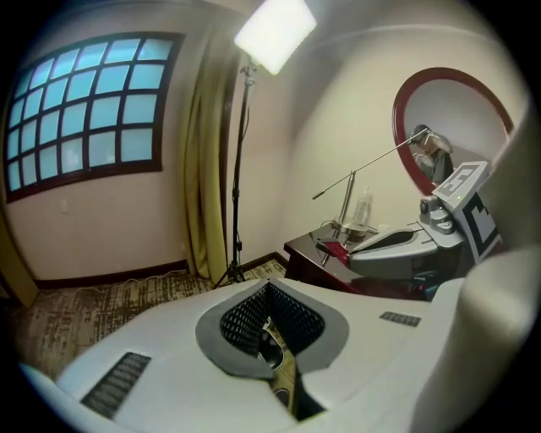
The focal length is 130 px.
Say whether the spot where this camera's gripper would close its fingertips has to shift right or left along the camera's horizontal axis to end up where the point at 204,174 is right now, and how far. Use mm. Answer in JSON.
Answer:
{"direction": "left", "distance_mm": 394}

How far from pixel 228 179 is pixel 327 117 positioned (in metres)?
0.828

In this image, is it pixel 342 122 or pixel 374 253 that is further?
pixel 342 122

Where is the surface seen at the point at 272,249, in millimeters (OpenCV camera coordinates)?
(55, 388, 1354)

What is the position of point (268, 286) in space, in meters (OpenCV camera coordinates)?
(0.001, 0.061, 0.098)

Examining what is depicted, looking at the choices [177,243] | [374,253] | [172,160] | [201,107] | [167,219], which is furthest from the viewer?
[177,243]

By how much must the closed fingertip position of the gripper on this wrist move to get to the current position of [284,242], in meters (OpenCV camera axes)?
(0.162, 0.238, 1.146)

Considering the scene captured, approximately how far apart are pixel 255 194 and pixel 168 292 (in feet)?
3.558

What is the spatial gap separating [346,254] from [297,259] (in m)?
0.266

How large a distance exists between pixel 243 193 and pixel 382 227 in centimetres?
91.0

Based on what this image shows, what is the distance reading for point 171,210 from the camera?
0.844 m

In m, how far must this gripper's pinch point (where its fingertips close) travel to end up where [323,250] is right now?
0.346

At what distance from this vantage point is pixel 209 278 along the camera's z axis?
1.009 m

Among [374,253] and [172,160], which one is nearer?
[374,253]

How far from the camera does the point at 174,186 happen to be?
2.660ft

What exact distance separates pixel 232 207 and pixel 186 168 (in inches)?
16.06

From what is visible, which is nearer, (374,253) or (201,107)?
(374,253)

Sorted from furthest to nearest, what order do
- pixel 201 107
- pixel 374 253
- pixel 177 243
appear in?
pixel 177 243, pixel 201 107, pixel 374 253

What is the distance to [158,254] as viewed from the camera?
2.858ft

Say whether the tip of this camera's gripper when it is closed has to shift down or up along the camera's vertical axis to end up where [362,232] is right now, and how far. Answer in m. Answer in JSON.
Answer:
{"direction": "down", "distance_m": 0.033}

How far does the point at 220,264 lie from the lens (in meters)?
0.893

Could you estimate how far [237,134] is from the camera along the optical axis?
2.373 ft

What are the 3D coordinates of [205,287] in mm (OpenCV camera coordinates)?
(-519, 622, 925)

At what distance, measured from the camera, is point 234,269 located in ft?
2.355

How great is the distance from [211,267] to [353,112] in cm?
149.3

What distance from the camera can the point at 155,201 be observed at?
754 millimetres

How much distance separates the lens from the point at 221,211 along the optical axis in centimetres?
81.7
